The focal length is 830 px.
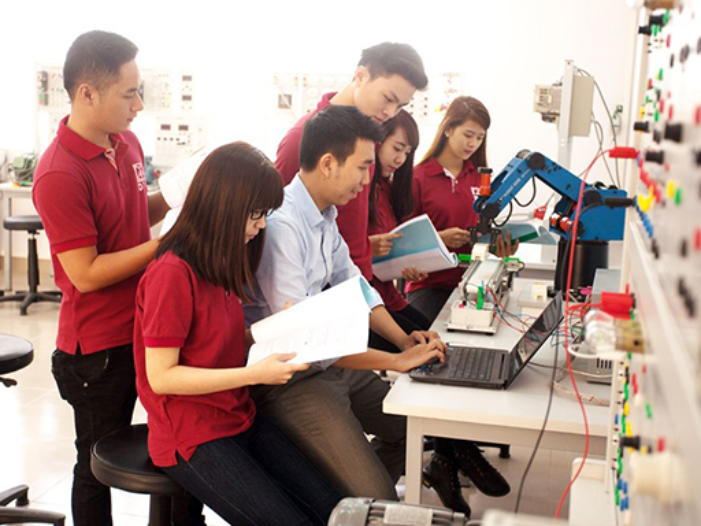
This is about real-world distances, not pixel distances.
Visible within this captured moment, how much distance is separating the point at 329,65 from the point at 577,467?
4889mm

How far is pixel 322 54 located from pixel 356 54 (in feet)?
0.85

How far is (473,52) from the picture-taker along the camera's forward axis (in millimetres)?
5827

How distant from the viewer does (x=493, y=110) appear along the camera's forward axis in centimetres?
581

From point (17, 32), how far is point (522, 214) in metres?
4.18

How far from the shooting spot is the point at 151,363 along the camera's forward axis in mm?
1730

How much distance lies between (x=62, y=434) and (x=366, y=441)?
78.5 inches

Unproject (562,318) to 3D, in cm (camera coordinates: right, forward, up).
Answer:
(51, 200, -13)

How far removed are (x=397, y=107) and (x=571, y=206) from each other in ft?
2.06

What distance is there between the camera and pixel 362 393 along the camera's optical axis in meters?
2.29

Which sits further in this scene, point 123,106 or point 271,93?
point 271,93

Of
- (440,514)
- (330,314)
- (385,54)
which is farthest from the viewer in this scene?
(385,54)

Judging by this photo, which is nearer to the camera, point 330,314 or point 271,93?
point 330,314

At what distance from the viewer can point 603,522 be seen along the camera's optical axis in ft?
4.46

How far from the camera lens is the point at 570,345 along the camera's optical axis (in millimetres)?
2122

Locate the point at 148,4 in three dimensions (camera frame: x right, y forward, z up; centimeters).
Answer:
(-152, 624, 194)

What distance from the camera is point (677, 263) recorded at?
730 millimetres

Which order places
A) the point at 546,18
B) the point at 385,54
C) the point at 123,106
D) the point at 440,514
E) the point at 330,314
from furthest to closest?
the point at 546,18 > the point at 385,54 > the point at 123,106 > the point at 330,314 > the point at 440,514

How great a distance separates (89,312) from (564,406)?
1.15 metres

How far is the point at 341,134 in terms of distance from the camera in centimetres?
210

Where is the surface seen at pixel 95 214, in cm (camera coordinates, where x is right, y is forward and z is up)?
(-62, 201, 12)

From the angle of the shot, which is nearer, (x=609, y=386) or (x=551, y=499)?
(x=609, y=386)

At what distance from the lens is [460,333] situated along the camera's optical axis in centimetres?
238
